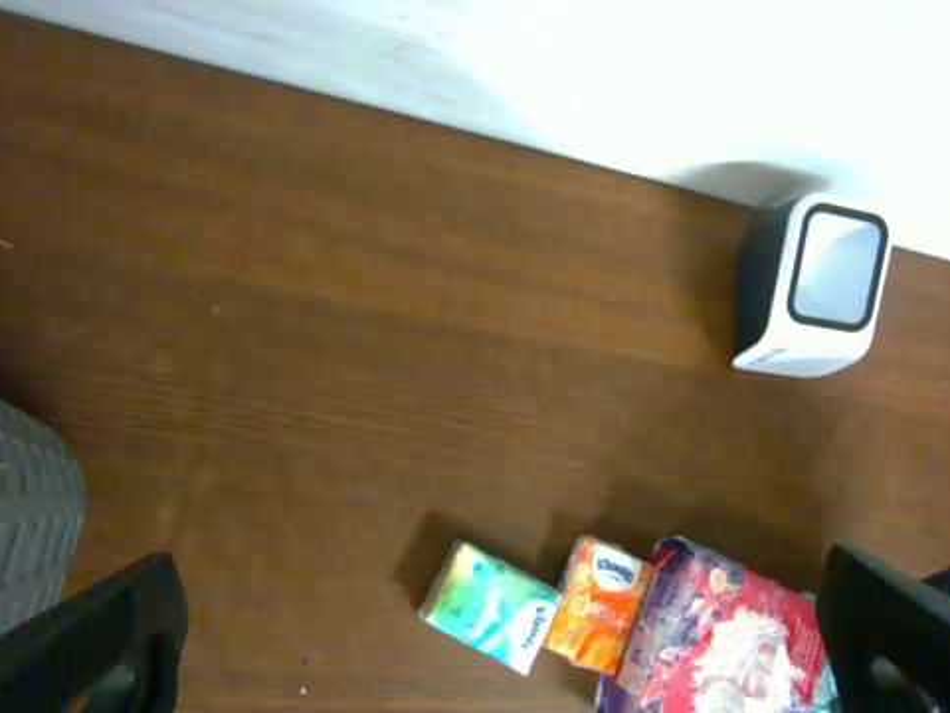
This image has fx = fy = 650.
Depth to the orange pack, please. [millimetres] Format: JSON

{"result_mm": 423}

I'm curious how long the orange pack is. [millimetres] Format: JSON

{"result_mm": 77}

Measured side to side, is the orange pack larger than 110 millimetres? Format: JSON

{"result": false}

